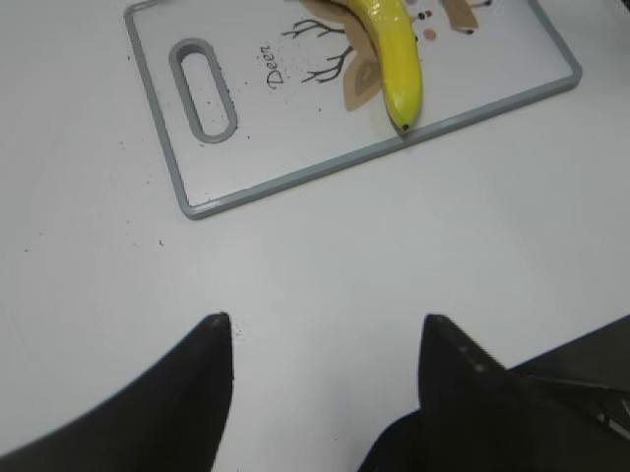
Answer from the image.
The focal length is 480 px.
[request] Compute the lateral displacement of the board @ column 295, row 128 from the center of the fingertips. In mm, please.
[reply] left 23
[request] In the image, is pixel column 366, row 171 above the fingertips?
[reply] yes
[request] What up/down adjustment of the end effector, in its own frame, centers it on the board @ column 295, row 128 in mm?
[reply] up 3
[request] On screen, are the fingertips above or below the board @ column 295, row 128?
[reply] below
